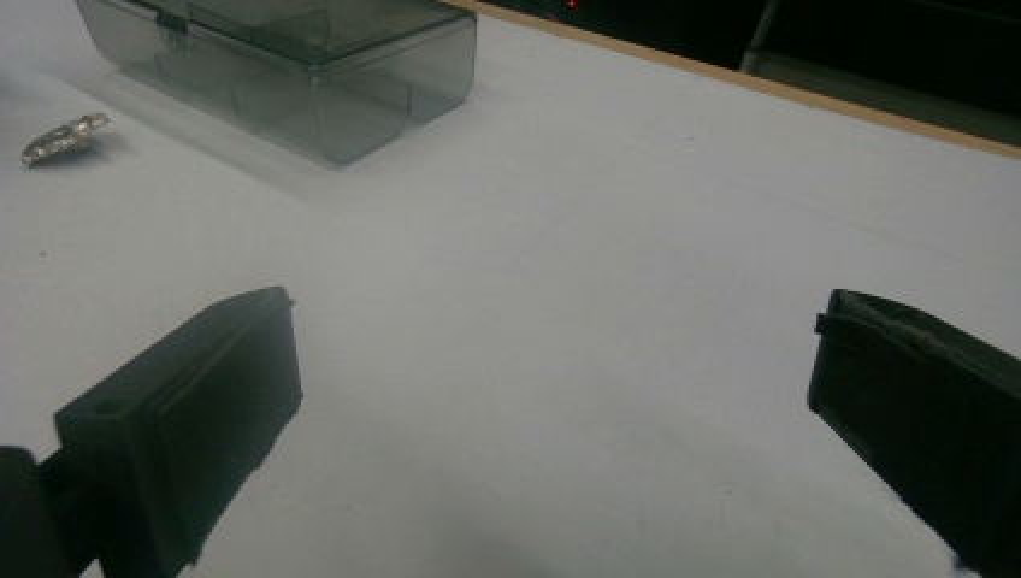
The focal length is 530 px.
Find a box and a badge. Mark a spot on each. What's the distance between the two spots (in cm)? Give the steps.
Box: pixel (290, 61), depth ~ 21.7 cm
Badge: pixel (63, 136), depth ~ 23.4 cm
Difference in the image plane ~ 11.2 cm
Depth difference = 23.4 - 21.7 = 1.7 cm
Total distance = sqrt(difference in the image plane**2 + depth difference**2) = sqrt(11.2**2 + 1.7**2) = 11.3 cm
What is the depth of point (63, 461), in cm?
5.0
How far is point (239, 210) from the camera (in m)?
0.217
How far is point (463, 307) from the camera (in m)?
0.188
